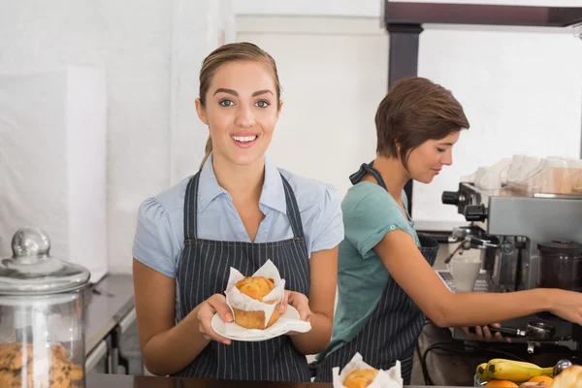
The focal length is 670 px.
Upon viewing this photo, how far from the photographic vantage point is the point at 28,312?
102 centimetres

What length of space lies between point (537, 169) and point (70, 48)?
87.9 inches

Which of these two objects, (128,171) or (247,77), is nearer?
(247,77)

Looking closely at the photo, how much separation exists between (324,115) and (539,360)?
254cm

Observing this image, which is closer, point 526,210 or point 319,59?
point 526,210

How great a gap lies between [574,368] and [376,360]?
96 centimetres

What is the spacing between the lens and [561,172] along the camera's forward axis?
2.27 m

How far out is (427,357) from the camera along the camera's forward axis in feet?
7.06

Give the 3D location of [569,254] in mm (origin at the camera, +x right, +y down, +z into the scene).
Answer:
(862, 187, 2072)

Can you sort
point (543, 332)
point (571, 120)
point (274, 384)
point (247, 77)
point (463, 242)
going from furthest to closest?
point (571, 120) → point (463, 242) → point (543, 332) → point (247, 77) → point (274, 384)

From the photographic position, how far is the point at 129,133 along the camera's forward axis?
3.33 meters

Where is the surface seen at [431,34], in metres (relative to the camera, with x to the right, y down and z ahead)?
(0.87, -0.99, 4.14)

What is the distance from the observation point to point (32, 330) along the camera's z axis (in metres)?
1.02

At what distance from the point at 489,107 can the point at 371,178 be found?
7.63ft

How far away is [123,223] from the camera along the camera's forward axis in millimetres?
3373

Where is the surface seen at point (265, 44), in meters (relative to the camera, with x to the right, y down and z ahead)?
(-0.16, -0.94, 4.21)

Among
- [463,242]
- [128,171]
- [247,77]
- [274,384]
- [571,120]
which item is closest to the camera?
[274,384]

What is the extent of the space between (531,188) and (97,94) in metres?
1.97

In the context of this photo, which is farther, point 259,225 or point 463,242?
point 463,242

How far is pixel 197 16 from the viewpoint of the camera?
331 cm

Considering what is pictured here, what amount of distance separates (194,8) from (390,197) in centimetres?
175

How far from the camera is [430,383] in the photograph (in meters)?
1.97

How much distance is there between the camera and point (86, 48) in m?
3.28
